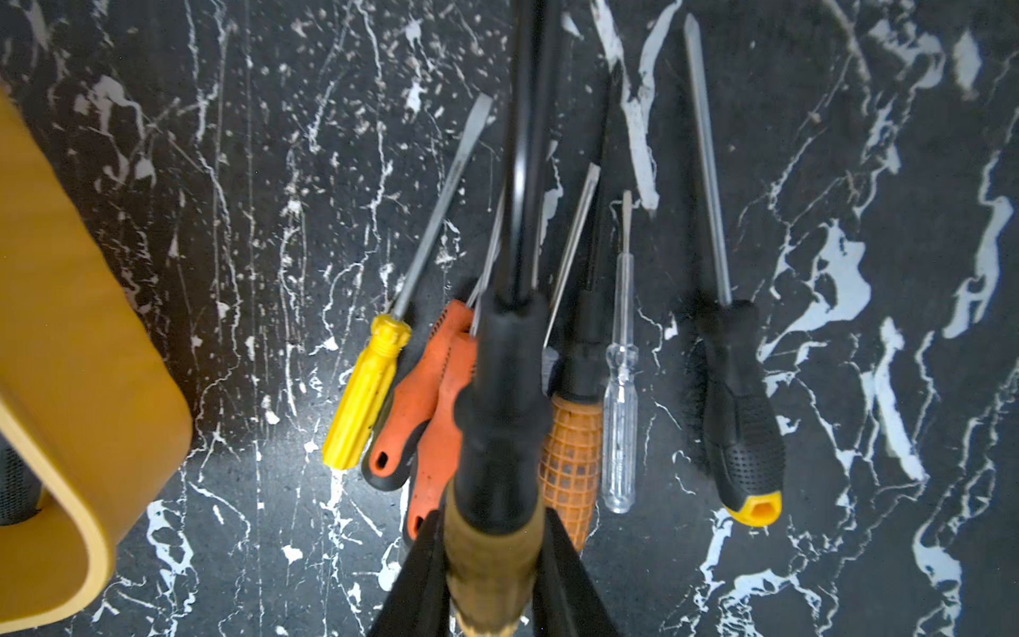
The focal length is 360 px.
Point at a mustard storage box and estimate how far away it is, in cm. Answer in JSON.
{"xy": [93, 407], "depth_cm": 13.3}
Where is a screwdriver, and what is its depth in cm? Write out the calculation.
Position in the image: (373, 375)
Edges: (335, 468), (486, 95)
Apparent size = √((486 − 335)² + (468 − 95)²) = 402 px
Real size ≈ 16.0 cm
Depth = focal length × real size / apparent size = 360 × 16.0 / 402 = 14.3 cm
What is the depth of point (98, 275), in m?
0.153
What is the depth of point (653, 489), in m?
0.171
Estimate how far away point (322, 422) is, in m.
0.177
